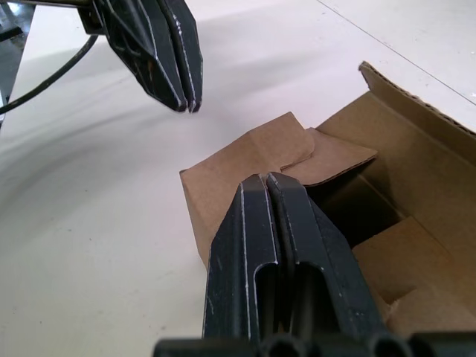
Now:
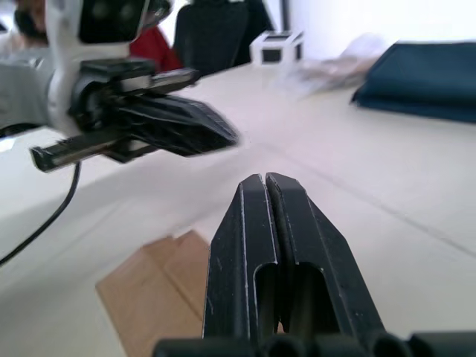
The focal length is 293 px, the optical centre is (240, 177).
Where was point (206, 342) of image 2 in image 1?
on the gripper
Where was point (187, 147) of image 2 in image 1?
moved
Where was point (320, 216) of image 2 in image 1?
on the gripper
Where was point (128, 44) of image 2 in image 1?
out of view
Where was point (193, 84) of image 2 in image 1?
out of view
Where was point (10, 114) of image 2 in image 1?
out of view
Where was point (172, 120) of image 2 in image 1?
moved
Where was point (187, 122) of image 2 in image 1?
moved
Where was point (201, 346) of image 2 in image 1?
on the gripper
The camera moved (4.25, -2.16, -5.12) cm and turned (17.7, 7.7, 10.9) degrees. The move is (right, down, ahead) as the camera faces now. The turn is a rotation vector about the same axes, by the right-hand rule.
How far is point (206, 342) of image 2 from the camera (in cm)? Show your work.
Match in image 1: it moves with the camera, so can't triangulate
Estimated depth ~ 5.0 cm
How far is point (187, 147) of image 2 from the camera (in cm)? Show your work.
Match in image 1: it moved, so can't triangulate
Estimated depth ~ 14.8 cm
